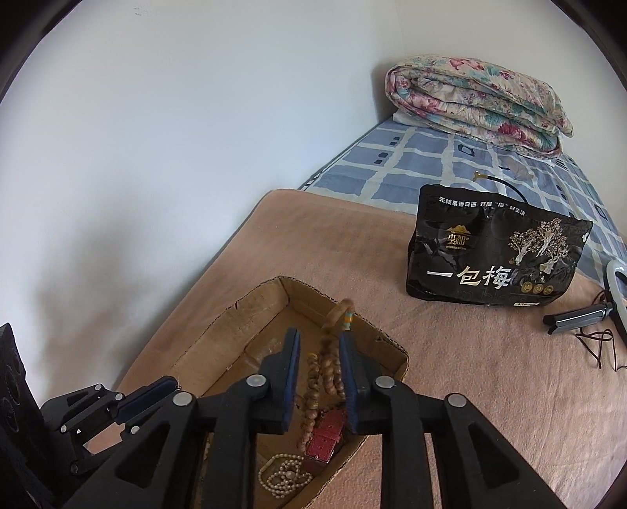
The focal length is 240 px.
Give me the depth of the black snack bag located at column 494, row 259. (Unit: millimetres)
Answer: 211 mm or so.
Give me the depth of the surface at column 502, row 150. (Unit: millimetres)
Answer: 576 mm or so.
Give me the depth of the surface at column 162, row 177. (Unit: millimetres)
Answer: 265 mm or so.
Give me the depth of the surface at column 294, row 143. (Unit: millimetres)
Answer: 472 mm or so.
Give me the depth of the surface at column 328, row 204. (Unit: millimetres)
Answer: 423 mm or so.
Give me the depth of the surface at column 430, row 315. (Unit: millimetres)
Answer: 268 mm or so.
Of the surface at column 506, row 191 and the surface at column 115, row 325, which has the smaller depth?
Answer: The surface at column 115, row 325 is in front.
